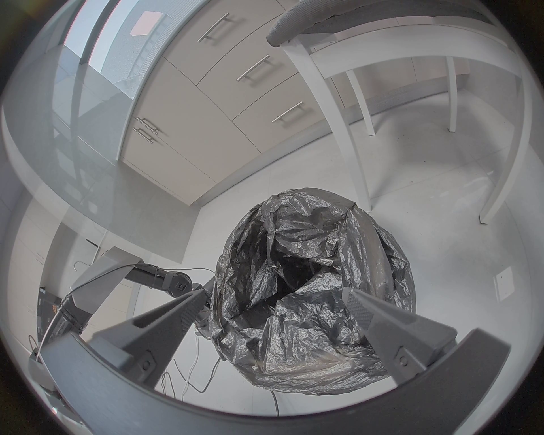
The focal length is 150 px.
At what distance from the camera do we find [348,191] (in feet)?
1.463

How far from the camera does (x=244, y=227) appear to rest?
0.805 feet

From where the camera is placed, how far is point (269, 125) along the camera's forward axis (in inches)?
23.69

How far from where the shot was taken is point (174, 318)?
54mm

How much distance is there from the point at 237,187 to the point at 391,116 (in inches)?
37.23

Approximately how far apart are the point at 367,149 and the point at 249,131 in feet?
1.695

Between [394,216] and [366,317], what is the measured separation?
0.377 metres

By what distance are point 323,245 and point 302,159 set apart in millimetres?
584

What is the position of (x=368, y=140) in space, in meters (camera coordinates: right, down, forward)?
(0.386, -0.307, 0.484)

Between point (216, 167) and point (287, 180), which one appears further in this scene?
point (216, 167)

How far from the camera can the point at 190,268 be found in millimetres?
829

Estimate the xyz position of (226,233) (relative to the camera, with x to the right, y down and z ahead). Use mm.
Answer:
(-246, 84, 767)

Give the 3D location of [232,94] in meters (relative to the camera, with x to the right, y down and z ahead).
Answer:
(-0.163, -0.506, 0.483)

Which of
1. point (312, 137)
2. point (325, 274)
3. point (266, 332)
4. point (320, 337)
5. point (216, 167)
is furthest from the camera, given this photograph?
point (216, 167)

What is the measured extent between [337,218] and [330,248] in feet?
0.177

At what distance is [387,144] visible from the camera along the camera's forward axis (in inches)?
16.52

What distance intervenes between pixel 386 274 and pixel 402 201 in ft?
1.138

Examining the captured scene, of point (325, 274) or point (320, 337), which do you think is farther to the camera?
point (325, 274)

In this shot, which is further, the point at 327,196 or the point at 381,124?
the point at 381,124

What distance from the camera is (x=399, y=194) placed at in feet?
1.081

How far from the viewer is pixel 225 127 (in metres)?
0.609

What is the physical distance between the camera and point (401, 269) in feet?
0.356

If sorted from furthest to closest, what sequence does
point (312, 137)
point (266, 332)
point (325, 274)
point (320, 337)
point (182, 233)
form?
point (182, 233)
point (312, 137)
point (325, 274)
point (266, 332)
point (320, 337)
